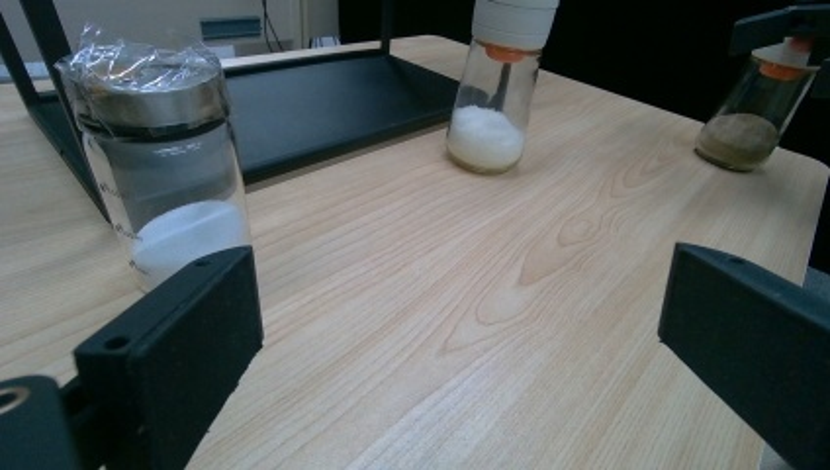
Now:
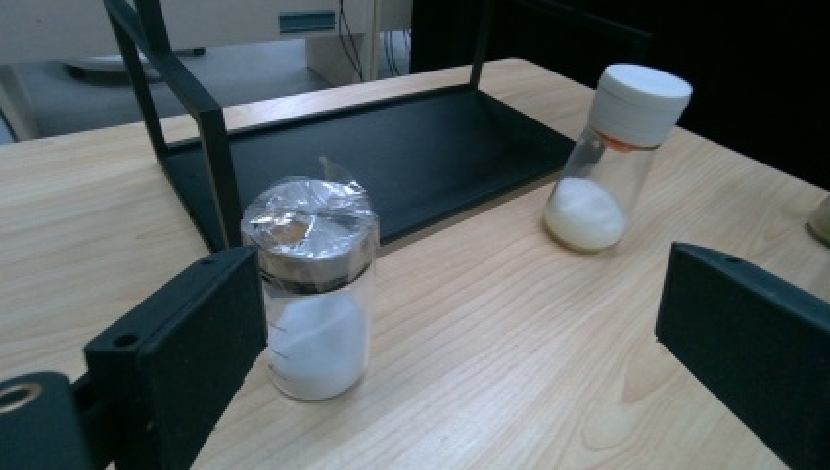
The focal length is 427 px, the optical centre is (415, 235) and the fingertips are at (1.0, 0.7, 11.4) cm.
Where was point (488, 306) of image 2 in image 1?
[386, 218]
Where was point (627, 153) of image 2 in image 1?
[512, 63]
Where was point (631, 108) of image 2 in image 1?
[506, 9]
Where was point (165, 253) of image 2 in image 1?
[27, 188]
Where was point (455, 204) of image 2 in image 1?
[355, 136]
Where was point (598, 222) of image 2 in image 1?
[495, 139]
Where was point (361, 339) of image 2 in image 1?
[239, 236]
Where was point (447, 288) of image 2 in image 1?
[343, 206]
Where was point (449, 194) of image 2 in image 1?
[351, 131]
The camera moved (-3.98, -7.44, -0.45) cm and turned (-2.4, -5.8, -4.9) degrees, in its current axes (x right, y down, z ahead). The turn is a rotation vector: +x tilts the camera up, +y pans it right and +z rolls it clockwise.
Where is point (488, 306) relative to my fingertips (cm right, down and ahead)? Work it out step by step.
Match in image 1: (386, 218)
Lens distortion: small
With the camera's turn undone = (386, 218) rotated by (2.4, 5.8, 4.9) degrees = (432, 200)
Shift in y = 200 − 306 = -106 px
Pixels from centre = 200 − 235 = -35 px
Depth = (focal length × move down − pixels from centre × move ahead) ÷ shift = (427 × (-7.44) − (-35) × (-0.45)) ÷ (-106) = (-3176.88 − 15.75) ÷ (-106) = -3192.63 ÷ (-106) = 30.1 cm
Right of the camera = (x − centre x) × depth ÷ focal length = (488 − 415) × 30.1 ÷ 427 = 5.1 cm
Down from the camera = (y − centre y) × depth ÷ focal length = (306 − 235) × 30.1 ÷ 427 = 5.0 cm
Offset = (right, down, depth) − fingertips = (5.1, 5.0, 30.1) − (1.0, 0.7, 11.4) = (4.1, 4.3, 18.7) cm
Between the fingers? no
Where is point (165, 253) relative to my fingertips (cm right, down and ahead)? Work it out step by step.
Match in image 1: (27, 188)
Lens distortion: small
With the camera's turn undone = (27, 188) rotated by (2.4, 5.8, 4.9) degrees = (103, 145)
Shift in y = 145 − 253 = -108 px
Pixels from centre = 145 − 235 = -90 px
Depth = (focal length × move down − pixels from centre × move ahead) ÷ shift = (427 × (-7.44) − (-90) × (-0.45)) ÷ (-108) = (-3176.88 − 40.5) ÷ (-108) = -3217.38 ÷ (-108) = 29.8 cm
Right of the camera ≈ -17.6 cm
Down from the camera ≈ 1.3 cm
Offset = (right, down, depth) − fingertips = (-17.6, 1.3, 29.8) − (1.0, 0.7, 11.4) = (-18.6, 0.6, 18.4) cm
Between the fingers? no
